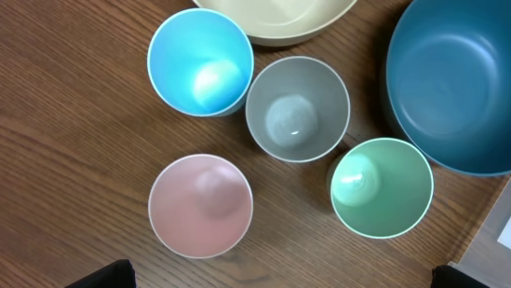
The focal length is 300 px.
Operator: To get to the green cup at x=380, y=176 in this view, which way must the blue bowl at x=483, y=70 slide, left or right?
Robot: Left
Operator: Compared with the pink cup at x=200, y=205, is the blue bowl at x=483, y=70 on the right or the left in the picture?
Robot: Right
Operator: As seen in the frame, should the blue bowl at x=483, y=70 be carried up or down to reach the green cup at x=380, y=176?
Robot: Down
